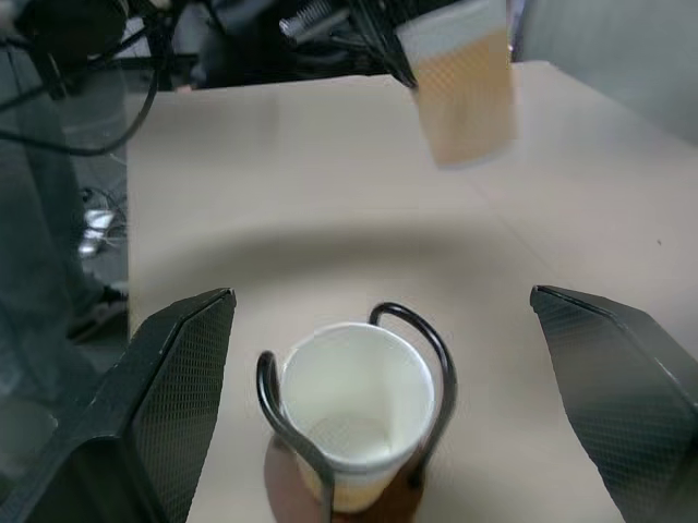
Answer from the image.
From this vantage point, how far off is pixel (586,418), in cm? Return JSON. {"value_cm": 8.0}
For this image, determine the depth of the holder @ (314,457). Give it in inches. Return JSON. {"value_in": 7.2}
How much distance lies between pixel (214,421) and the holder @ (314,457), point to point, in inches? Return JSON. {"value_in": 4.4}
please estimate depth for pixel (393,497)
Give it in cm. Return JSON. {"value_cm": 26.2}
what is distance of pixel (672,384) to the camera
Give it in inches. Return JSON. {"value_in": 2.5}
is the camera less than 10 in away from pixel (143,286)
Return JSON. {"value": false}
